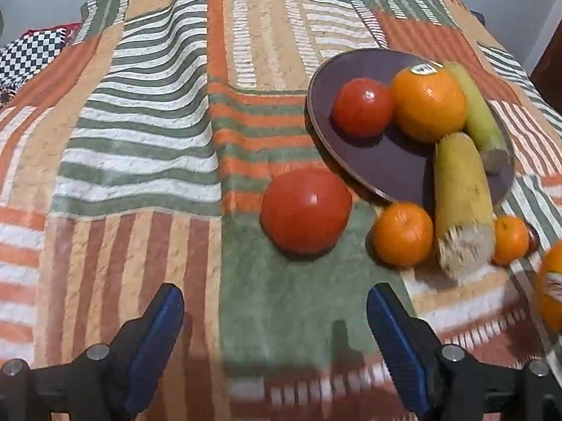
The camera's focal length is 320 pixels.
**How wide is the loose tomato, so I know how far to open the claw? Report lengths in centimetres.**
4.9 centimeters

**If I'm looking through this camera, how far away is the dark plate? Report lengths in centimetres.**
23.1 centimeters

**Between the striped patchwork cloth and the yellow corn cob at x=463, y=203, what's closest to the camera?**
the yellow corn cob

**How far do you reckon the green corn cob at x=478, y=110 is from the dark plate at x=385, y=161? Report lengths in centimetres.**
10.0 centimeters

